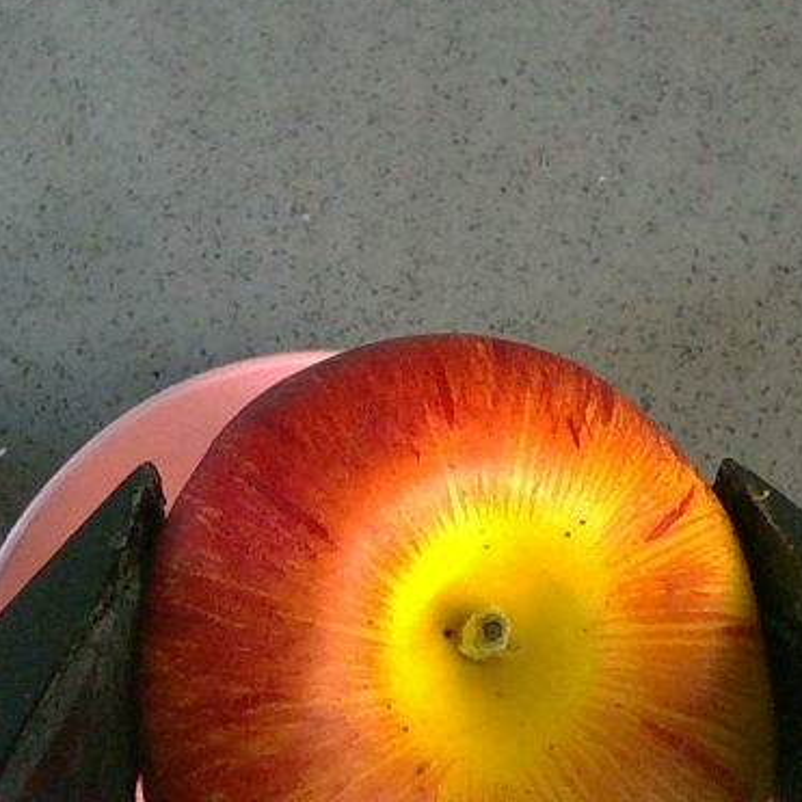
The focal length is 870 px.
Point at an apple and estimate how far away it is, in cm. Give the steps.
Position in the image: (446, 576)
Edge pixels: (152, 568), (744, 568)
Size in pixels = 744 - 152 = 592 px
Physical size: about 5.8 cm
Depth = focal length * physical size / size in pixels = 870 * 5.8 / 592 = 8.5 cm
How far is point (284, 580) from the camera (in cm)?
7.8
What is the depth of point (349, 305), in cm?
25.7
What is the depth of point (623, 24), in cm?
31.8
